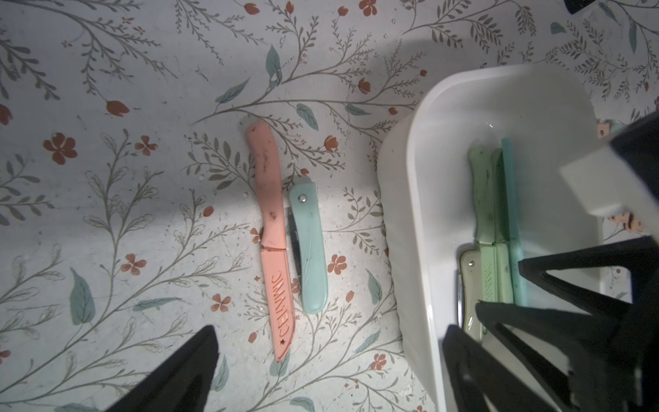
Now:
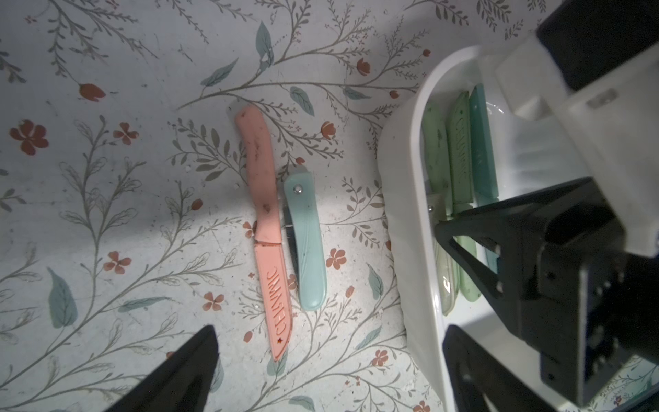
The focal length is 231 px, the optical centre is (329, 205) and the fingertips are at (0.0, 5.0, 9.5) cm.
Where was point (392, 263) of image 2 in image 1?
[390, 269]
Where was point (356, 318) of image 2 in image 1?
[355, 322]
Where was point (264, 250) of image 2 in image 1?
[270, 255]
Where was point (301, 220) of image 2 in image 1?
[305, 227]
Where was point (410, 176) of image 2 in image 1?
[407, 188]
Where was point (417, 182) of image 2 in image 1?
[413, 193]
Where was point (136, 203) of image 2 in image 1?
[152, 209]
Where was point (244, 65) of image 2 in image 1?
[255, 84]
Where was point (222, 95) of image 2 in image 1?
[234, 111]
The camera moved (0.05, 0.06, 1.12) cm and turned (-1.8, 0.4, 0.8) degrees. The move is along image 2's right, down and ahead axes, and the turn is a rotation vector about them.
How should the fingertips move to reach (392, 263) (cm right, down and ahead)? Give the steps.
In image 1: (390, 269)
Lens distortion: small
Corrected for the turn = (390, 269) rotated by (1.8, -0.4, -0.8) degrees = (389, 260)
Parallax in x = 389 - 392 = -3 px, too small to triangulate
Depth ≈ 19.7 cm
Right of the camera ≈ 5.4 cm
Down from the camera ≈ 4.6 cm
Offset = (right, down, depth) - fingertips = (5.4, 4.6, 19.7) - (0.0, 5.0, 9.5) = (5.4, -0.4, 10.2) cm
Would the fingertips close on that exact spot? no
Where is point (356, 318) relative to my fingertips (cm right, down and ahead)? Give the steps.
In image 1: (355, 322)
Lens distortion: small
Corrected for the turn = (355, 322) rotated by (1.8, -0.4, -0.8) degrees = (355, 313)
Parallax in y = 313 - 318 = -5 px, too small to triangulate
Depth ≈ 19.2 cm
Right of the camera ≈ 2.2 cm
Down from the camera ≈ 8.8 cm
Offset = (right, down, depth) - fingertips = (2.2, 8.8, 19.2) - (0.0, 5.0, 9.5) = (2.2, 3.8, 9.7) cm
Would the fingertips close on that exact spot? no
